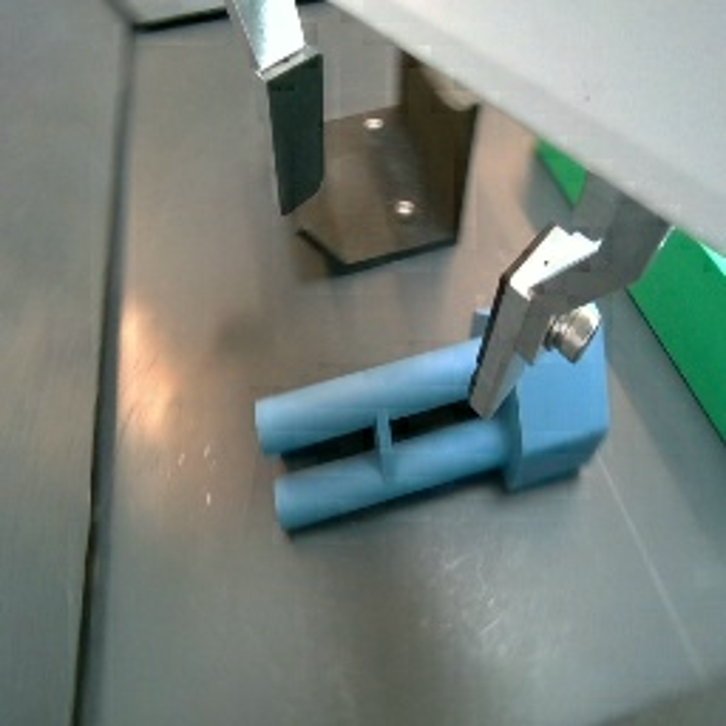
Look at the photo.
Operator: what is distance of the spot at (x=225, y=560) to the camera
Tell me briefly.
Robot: Along the camera's viewing axis, the spot at (x=225, y=560) is 20.7 centimetres out.
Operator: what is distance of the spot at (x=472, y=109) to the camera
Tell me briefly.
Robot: Along the camera's viewing axis, the spot at (x=472, y=109) is 23.5 centimetres out.
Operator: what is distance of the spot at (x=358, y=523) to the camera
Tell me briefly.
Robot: Along the camera's viewing axis, the spot at (x=358, y=523) is 21.3 centimetres out.
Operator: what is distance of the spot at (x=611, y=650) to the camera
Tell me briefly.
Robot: Along the camera's viewing axis, the spot at (x=611, y=650) is 18.6 centimetres out.
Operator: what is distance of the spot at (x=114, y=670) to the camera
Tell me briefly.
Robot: Along the camera's viewing axis, the spot at (x=114, y=670) is 18.7 centimetres out.
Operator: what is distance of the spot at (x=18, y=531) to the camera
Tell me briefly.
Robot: Along the camera's viewing axis, the spot at (x=18, y=531) is 18.5 centimetres out.
